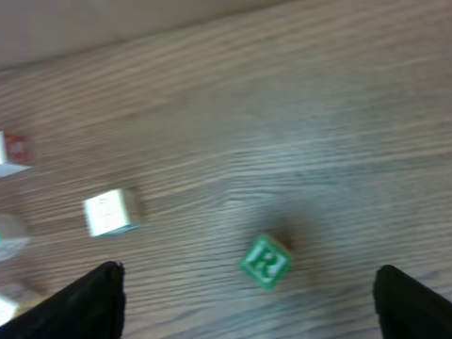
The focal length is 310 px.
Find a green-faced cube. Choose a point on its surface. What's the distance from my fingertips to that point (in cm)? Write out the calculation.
Where the fingertips would meet: at (257, 280), depth ≈ 9.5 cm
Green-faced cube: at (266, 263), depth ≈ 21.7 cm
Forward = object depth − fingertip depth = 21.7 − 9.5 = 12.2 cm
Right of the fingertips ≈ 0.6 cm
Down from the fingertips ≈ 3.3 cm
Distance = √(forward² + right² + down²) = √(12.2² + 0.6² + 3.3²) = 12.7 cm
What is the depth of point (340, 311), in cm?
23.5
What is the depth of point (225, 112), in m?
0.273
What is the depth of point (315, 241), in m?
0.245
